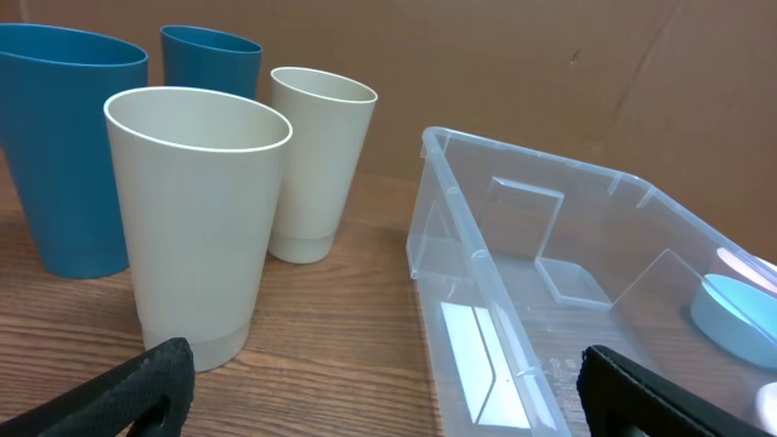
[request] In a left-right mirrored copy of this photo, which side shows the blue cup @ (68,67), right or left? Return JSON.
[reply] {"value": "right"}
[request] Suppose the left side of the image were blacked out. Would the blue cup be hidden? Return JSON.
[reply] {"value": "yes"}
